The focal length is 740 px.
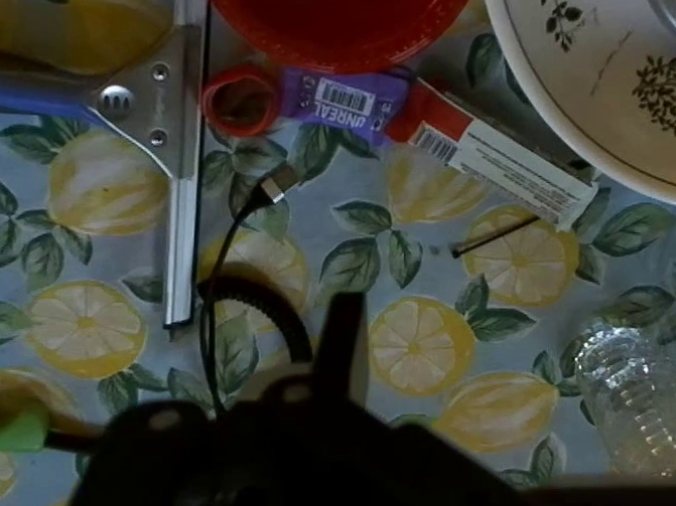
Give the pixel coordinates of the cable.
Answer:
[276,304]

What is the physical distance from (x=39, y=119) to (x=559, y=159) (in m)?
0.31

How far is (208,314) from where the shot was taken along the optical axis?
0.50 m

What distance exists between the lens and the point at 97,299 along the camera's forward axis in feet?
1.66

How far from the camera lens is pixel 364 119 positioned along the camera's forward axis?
0.43 m

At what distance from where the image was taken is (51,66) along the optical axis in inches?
17.31

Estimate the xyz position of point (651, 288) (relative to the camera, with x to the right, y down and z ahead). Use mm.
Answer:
(212, 24, 482)

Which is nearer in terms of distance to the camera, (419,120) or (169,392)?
(419,120)

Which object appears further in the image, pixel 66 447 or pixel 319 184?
pixel 66 447

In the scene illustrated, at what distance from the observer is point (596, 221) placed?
1.524 feet

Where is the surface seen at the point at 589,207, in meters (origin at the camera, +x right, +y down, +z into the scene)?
(0.162, -0.029, 0.460)

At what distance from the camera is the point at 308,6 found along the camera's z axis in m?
0.40

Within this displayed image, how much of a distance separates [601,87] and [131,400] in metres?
0.38

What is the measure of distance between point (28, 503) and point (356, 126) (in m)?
0.37

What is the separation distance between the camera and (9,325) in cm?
51.7

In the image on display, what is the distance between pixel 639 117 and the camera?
409 mm

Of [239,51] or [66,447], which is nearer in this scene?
[239,51]

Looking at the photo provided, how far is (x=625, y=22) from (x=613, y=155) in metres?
0.08
